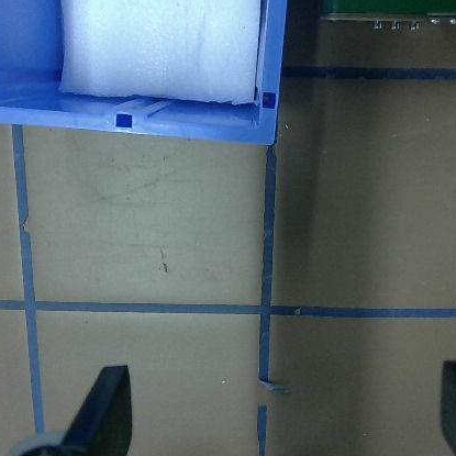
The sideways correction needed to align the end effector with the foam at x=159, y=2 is 8.3 cm to the left.
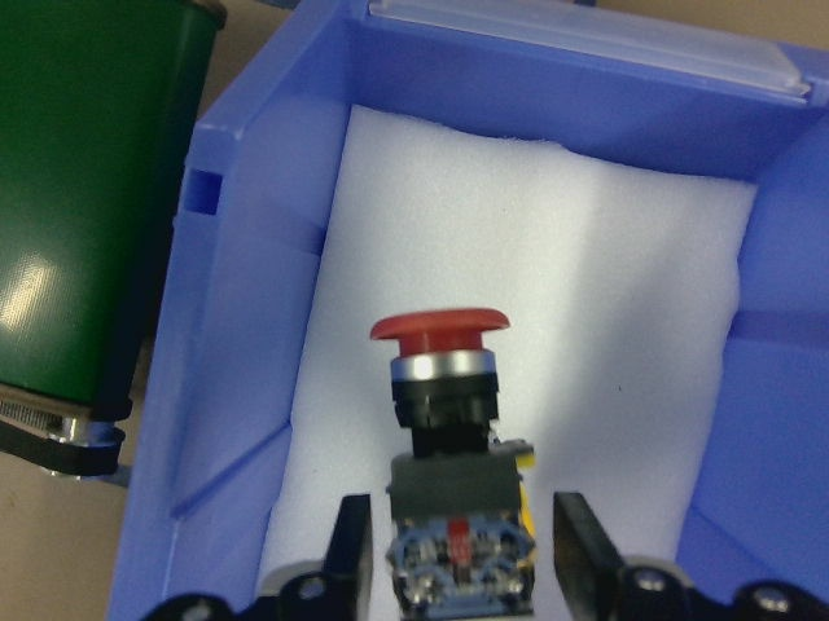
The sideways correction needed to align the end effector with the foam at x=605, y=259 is 6.2 cm to the right.
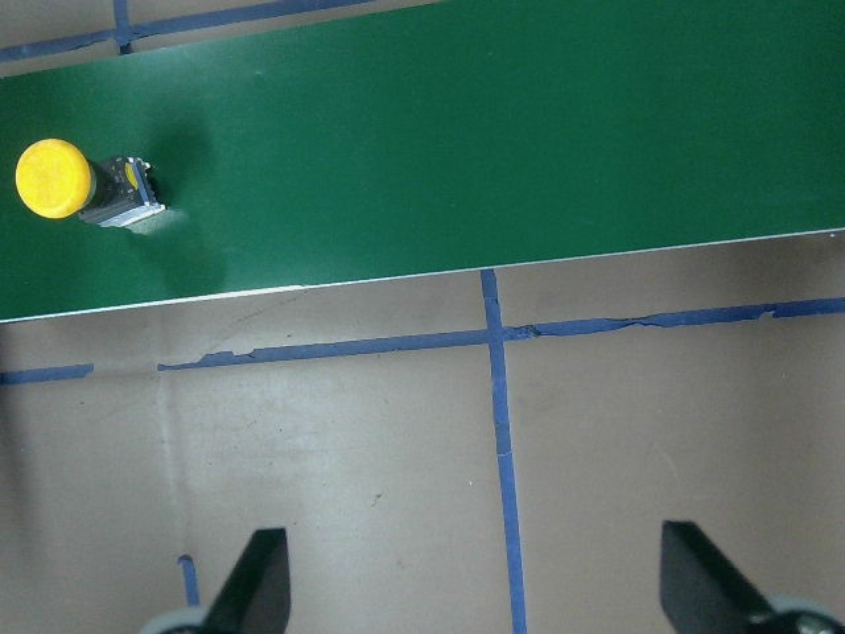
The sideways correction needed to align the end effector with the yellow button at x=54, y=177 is 19.4 cm to the left.
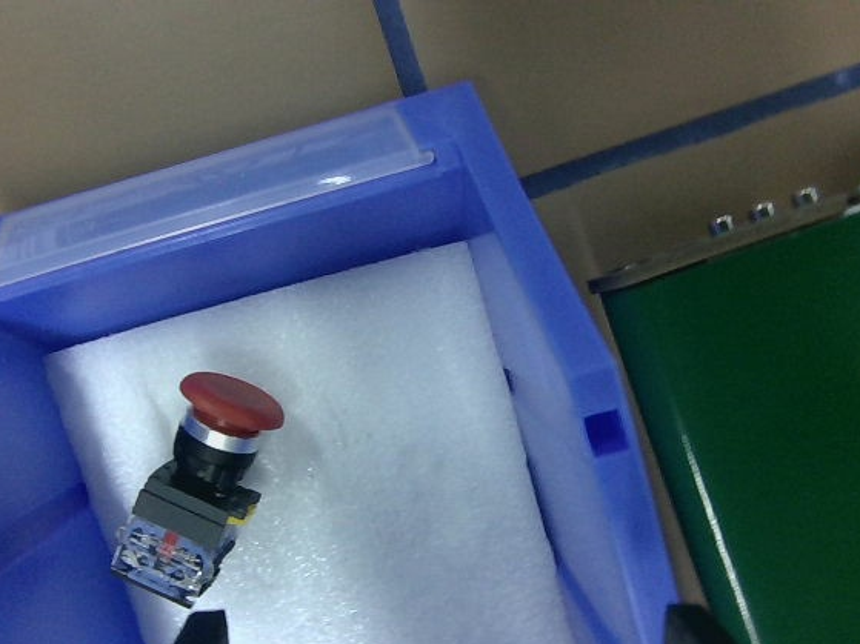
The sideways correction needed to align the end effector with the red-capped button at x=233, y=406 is 6.4 cm to the left.
